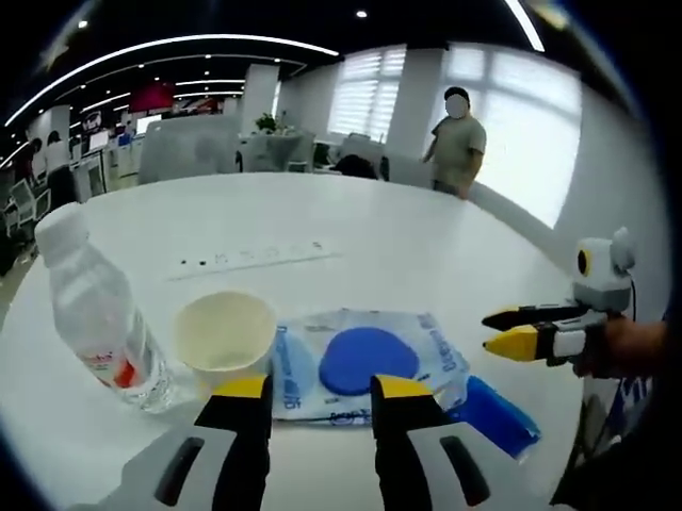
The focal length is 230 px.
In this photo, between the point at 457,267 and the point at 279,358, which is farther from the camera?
the point at 457,267

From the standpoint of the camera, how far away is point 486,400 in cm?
15.6

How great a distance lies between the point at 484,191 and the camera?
1.916m

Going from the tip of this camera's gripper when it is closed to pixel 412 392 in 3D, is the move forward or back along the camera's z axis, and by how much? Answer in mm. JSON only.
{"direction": "back", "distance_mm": 44}

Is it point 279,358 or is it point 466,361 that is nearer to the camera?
point 279,358

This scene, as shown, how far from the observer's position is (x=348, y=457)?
14.2cm

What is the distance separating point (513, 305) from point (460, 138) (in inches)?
57.07

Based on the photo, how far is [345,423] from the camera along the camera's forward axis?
0.164 meters

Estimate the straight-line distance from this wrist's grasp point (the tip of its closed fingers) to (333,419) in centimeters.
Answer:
8.7

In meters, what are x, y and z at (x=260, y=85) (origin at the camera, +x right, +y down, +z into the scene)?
(-1.629, -4.241, 3.677)

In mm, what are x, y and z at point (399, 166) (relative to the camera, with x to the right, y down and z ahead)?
(677, -1049, 2030)

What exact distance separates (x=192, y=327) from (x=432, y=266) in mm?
420

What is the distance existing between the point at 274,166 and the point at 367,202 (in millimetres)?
1187

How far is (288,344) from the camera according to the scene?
207mm

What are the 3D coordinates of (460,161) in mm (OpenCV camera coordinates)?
(934, -793, 1297)

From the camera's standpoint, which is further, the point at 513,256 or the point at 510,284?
the point at 513,256

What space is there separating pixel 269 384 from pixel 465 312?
0.340 m

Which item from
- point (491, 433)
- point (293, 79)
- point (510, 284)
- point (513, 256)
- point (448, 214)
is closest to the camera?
point (491, 433)

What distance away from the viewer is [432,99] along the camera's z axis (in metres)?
2.143

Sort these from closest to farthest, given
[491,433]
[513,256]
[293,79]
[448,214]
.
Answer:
1. [491,433]
2. [513,256]
3. [448,214]
4. [293,79]

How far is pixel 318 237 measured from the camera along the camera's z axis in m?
0.433

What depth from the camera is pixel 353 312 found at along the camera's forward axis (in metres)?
0.265

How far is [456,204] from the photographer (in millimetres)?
1010

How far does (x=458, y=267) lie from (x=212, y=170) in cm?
96.3

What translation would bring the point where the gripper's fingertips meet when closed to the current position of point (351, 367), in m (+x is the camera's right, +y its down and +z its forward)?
(0.021, 0.043, 0.080)

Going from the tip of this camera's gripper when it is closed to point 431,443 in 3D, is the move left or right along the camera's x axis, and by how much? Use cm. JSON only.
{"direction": "right", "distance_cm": 3.1}

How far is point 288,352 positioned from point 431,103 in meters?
3.349
